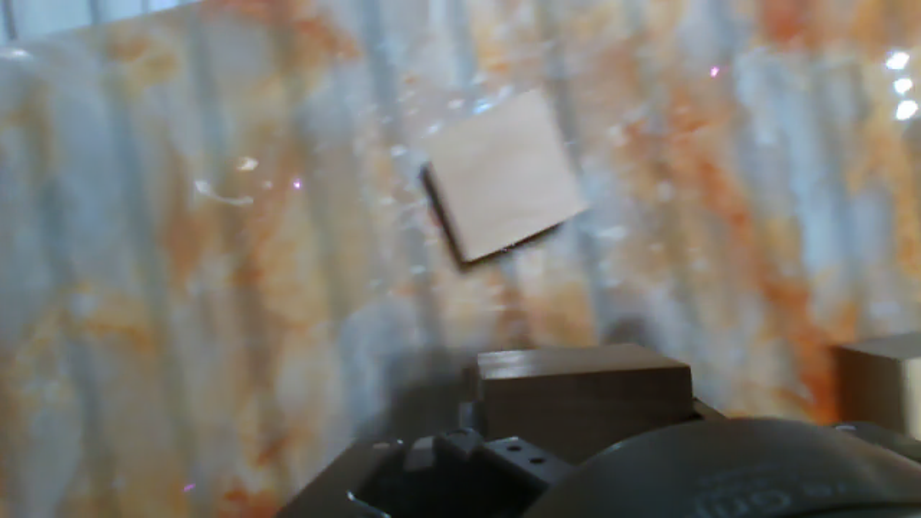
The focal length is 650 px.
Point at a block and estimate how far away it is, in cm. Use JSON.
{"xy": [504, 179], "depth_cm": 28.4}
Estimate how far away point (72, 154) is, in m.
0.337
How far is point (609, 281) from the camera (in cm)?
34.7
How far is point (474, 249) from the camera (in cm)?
28.4
